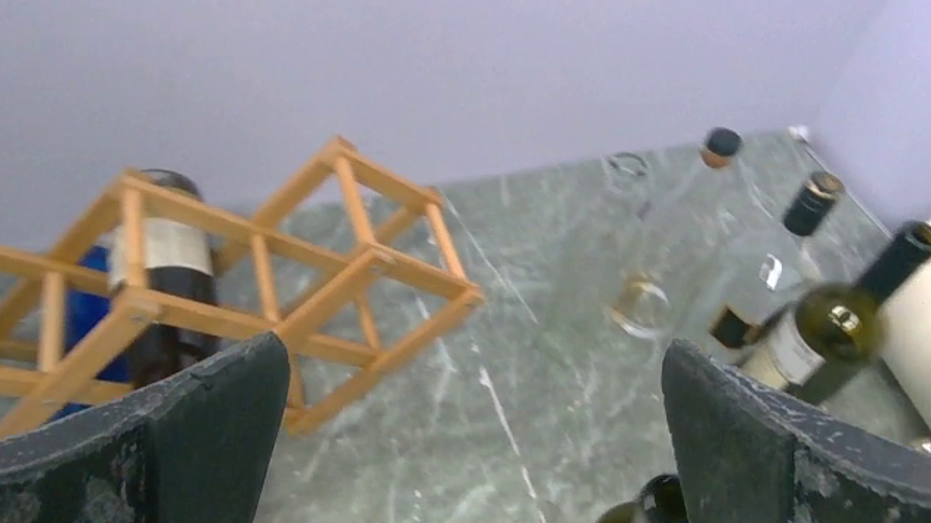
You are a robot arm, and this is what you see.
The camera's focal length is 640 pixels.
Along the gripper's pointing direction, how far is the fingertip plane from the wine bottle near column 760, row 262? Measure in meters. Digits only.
0.265
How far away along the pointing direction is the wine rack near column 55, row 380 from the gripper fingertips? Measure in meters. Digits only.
0.124
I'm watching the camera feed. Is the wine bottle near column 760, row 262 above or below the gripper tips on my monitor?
above
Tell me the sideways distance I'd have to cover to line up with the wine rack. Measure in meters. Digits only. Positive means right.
-0.287
